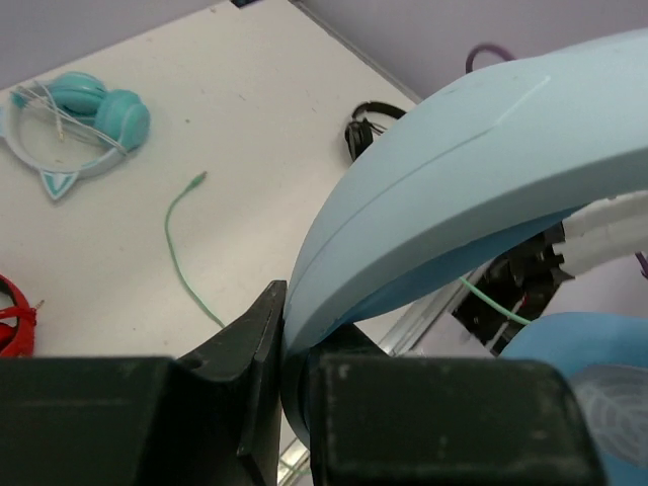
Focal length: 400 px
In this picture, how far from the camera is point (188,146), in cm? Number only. 65.7
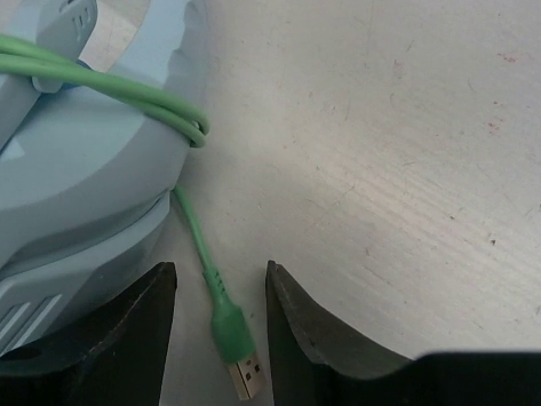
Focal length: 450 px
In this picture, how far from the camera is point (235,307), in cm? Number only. 15.3
